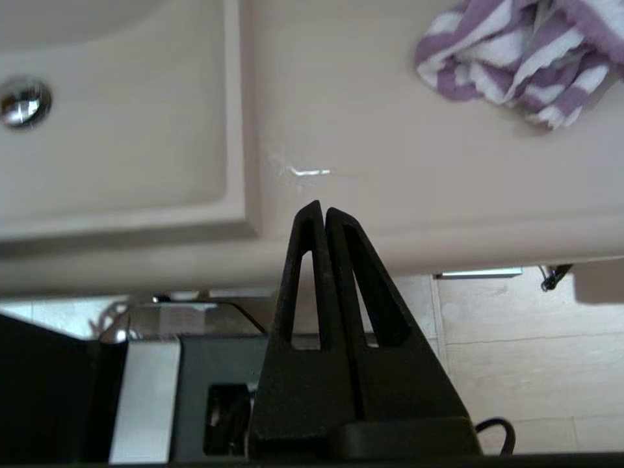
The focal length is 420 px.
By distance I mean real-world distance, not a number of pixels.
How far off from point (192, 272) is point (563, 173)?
1.190ft

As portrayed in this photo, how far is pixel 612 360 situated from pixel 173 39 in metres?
1.24

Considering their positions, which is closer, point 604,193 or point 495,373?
point 604,193

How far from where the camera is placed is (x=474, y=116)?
41.2 cm

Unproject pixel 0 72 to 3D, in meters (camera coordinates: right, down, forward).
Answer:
(-0.413, -0.214, 0.533)

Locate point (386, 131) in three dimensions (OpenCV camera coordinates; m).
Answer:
(0.073, -0.101, 0.417)

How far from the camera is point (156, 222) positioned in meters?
0.36

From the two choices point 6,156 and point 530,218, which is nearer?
point 530,218

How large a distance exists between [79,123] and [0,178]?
0.12 metres

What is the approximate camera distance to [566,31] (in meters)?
0.36

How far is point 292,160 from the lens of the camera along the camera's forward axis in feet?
1.37

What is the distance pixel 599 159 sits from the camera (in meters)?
0.39

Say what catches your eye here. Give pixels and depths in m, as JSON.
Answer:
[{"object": "towel", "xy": [529, 58], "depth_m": 0.371}]

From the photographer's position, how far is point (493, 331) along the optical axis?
1119 millimetres

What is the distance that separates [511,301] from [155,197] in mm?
1008

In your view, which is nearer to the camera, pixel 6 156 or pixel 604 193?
pixel 604 193

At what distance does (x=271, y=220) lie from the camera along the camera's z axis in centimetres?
40.6

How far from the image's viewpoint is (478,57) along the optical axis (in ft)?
1.28
